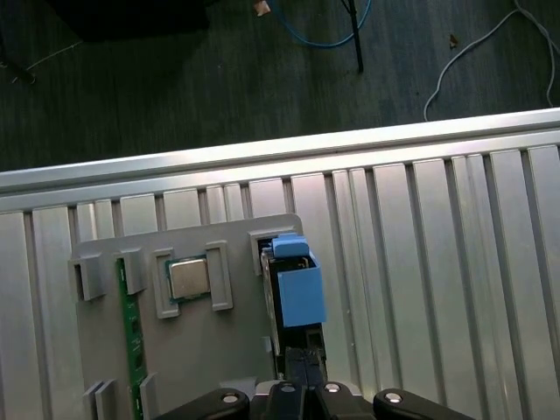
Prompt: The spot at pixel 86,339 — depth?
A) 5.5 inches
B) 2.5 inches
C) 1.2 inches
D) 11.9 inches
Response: D)

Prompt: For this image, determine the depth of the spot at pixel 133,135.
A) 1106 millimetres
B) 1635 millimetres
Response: A)

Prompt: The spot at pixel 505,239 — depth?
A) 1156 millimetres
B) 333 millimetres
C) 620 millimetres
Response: B)

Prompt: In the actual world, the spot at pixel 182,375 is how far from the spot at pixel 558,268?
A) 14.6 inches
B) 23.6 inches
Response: A)

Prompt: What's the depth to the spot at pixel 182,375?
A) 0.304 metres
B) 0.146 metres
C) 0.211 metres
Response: A)

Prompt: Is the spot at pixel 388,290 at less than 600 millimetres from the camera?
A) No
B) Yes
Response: B)

